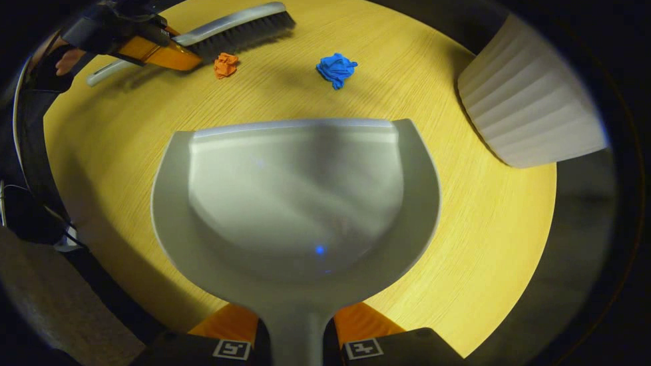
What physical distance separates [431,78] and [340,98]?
5.99 inches

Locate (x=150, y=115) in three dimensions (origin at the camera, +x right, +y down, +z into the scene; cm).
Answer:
(-21.1, -10.2, 18.5)

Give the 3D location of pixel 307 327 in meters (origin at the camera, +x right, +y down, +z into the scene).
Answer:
(-0.006, 0.084, 0.085)

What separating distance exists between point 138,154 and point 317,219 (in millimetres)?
223

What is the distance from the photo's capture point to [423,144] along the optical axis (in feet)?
0.52

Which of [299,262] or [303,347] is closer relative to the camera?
[303,347]

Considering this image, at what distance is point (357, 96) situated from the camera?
0.21m

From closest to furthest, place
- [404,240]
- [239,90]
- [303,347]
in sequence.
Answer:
1. [303,347]
2. [404,240]
3. [239,90]

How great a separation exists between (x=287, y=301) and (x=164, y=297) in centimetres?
16.5

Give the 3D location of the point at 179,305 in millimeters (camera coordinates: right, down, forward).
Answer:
(-149, 146, 148)

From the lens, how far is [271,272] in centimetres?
14.1

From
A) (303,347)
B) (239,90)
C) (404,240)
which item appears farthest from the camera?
(239,90)

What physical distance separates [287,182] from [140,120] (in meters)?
0.22

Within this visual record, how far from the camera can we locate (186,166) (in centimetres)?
15.9

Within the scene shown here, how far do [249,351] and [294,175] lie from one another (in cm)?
14.2

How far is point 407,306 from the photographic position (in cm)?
17.3

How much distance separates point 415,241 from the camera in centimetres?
12.9

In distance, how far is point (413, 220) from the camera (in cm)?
14.5

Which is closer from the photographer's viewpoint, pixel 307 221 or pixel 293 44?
pixel 307 221

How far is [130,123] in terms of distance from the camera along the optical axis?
180 millimetres

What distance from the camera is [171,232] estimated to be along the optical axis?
118mm

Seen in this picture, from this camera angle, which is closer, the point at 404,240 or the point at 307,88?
the point at 404,240

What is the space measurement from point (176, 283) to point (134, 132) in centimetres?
21.5
